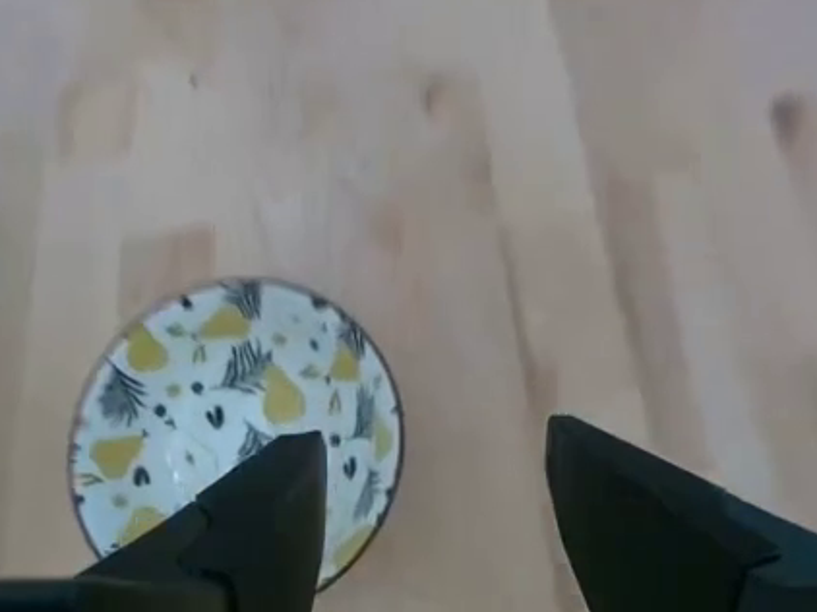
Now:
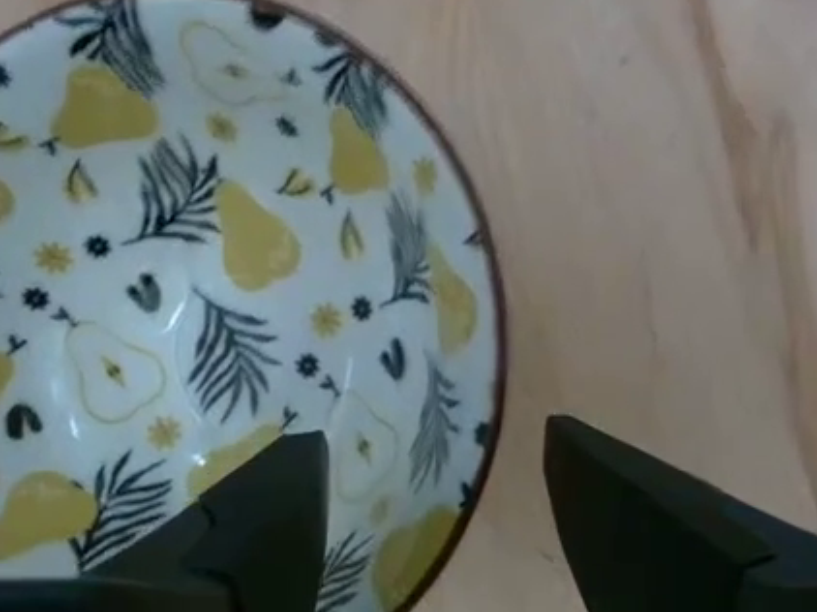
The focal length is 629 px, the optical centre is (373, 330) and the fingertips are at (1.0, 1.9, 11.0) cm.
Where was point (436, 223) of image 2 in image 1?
[379, 401]
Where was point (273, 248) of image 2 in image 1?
[292, 402]
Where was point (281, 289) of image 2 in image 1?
[292, 425]
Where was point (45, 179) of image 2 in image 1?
[186, 351]
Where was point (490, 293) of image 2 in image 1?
[398, 435]
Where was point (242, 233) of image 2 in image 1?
[277, 392]
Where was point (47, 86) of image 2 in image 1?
[206, 311]
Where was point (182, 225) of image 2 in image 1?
[244, 383]
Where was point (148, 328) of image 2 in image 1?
[213, 436]
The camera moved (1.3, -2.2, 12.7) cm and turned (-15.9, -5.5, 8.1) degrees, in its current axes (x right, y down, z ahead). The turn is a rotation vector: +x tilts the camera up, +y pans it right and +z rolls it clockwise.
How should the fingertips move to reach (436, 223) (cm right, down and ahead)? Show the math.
Match in image 1: (379, 401)
Lens distortion: small
With the camera's turn undone = (379, 401) rotated by (15.9, 5.5, -8.1) degrees = (438, 220)
Parallax in y = 220 - 223 = -3 px, too small to triangulate
Depth by eye ≈ 9.8 cm
Right of the camera = (x - centre x) · depth / focal length = (436 - 373) · 9.8 / 629 = 1.0 cm
Down from the camera = (y - centre y) · depth / focal length = (223 - 330) · 9.8 / 629 = -1.7 cm
Offset = (right, down, depth) - fingertips = (1.0, -1.7, 9.8) - (1.0, 1.9, 11.0) = (0.0, -3.6, -1.2) cm
Is that point where the fingertips would close? no
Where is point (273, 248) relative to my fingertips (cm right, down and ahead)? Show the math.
Match in image 1: (292, 402)
Lens distortion: small
With the camera's turn undone = (292, 402) rotated by (15.9, 5.5, -8.1) degrees = (351, 233)
Parallax in x = 351 - 273 = 78 px
Pixels from centre = 351 - 373 = -22 px
Depth = (focal length · move right - pixels from centre · move ahead) / parallax = (629 · 1.3 - (-22) · 12.7) / 78 = (817.7 - (-279.4)) / 78 = 1097.1 / 78 = 14.1 cm
Right of the camera = (x - centre x) · depth / focal length = (273 - 373) · 14.1 / 629 = -2.2 cm
Down from the camera = (y - centre y) · depth / focal length = (248 - 330) · 14.1 / 629 = -1.8 cm
Offset = (right, down, depth) - fingertips = (-2.2, -1.8, 14.1) - (1.0, 1.9, 11.0) = (-3.2, -3.7, 3.1) cm
Is that point where the fingertips would close? no
